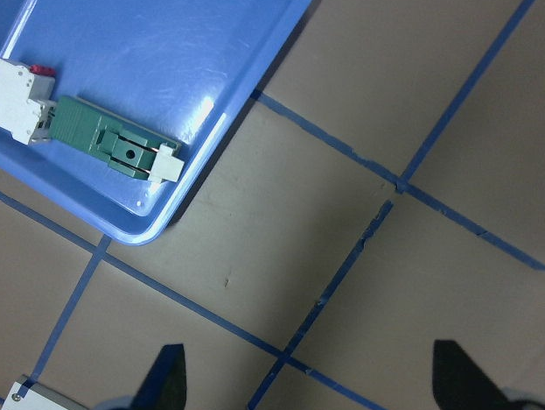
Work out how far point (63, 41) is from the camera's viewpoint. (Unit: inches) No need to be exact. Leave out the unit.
16
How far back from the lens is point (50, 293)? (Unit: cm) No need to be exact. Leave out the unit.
47
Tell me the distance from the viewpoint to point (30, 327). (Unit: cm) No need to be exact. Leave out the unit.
48
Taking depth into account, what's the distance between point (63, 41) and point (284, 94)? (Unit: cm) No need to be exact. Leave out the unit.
23
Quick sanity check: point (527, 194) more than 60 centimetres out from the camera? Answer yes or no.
No
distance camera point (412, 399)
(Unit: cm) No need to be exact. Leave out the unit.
47
